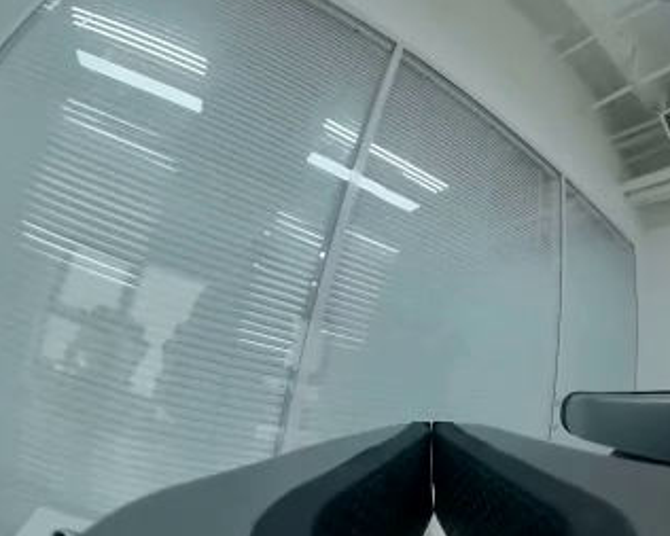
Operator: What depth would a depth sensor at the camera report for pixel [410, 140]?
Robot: About 41.4 inches.
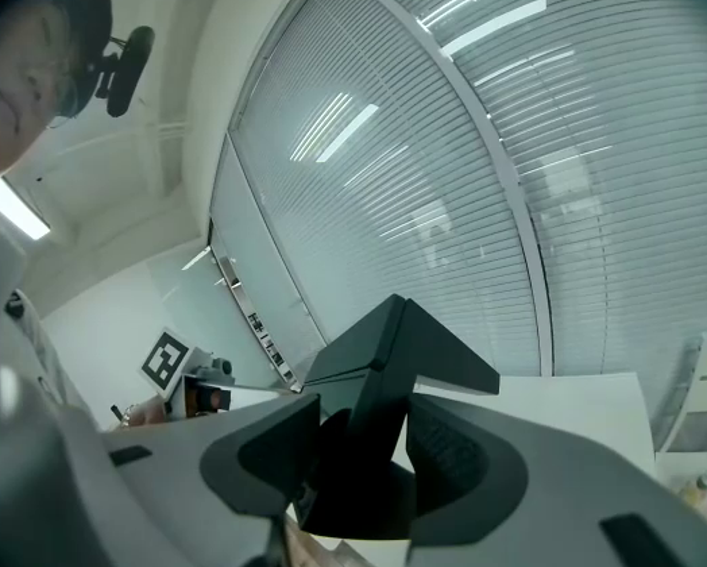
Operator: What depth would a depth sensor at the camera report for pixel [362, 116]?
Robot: About 21.3 inches.
